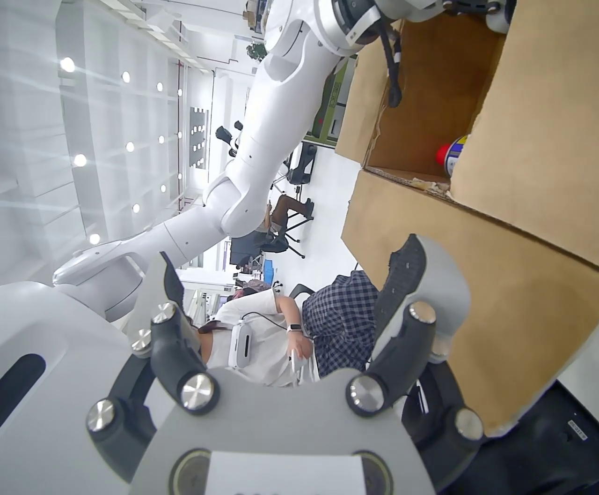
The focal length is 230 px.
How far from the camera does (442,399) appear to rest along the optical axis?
0.065 meters

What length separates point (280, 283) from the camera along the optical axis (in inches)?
159.25

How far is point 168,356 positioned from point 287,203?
2805 millimetres

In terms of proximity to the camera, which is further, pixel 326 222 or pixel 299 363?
pixel 326 222

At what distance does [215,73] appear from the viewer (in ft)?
17.305

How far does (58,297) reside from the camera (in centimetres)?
24.8

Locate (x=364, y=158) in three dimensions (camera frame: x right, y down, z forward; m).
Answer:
(0.113, -0.120, 0.335)

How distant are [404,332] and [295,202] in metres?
2.794

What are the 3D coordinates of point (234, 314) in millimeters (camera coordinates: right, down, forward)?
(-243, 337, 966)

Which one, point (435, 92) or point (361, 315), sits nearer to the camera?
point (435, 92)

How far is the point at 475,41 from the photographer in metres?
0.282

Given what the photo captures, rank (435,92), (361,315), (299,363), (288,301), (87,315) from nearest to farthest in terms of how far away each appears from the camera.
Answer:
(87,315)
(435,92)
(361,315)
(299,363)
(288,301)

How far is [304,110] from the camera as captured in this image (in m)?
0.289

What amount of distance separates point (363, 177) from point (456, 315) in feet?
0.921

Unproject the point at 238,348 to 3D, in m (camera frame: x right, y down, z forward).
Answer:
(-0.190, 0.411, 0.820)

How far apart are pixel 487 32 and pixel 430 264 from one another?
16.99 inches

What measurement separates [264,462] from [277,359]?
3.034 feet

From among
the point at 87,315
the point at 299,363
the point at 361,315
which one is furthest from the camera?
the point at 299,363

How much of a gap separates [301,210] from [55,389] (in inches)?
106.73

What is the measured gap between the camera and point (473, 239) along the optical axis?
0.151m

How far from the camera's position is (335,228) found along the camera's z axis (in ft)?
7.232

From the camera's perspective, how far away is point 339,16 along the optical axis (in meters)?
0.189

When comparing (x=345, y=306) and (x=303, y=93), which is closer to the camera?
(x=303, y=93)
